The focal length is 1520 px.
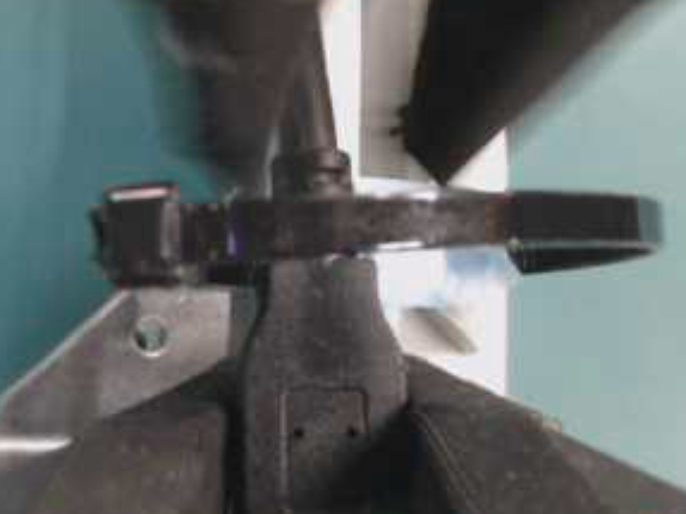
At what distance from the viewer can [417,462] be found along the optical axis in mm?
122

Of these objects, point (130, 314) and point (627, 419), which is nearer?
point (130, 314)

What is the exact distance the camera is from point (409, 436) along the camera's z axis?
0.125 metres

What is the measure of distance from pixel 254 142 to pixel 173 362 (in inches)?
1.87

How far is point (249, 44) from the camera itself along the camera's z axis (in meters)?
0.119

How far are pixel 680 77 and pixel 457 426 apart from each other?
4.67 inches

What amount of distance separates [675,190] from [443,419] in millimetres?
110

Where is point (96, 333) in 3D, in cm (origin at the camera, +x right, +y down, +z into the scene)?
(-2.8, 0.9, 17.1)

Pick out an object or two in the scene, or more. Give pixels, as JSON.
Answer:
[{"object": "wire", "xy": [316, 410]}]

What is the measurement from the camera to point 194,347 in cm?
17.3

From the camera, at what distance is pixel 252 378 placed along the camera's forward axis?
4.90 inches

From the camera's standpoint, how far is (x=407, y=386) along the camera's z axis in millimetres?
132

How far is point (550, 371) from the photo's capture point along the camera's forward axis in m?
0.213

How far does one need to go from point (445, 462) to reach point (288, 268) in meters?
0.024

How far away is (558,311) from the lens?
0.705ft

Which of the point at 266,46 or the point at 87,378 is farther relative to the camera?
the point at 87,378

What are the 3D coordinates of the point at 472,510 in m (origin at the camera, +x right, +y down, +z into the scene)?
(0.009, 0.017, 0.101)
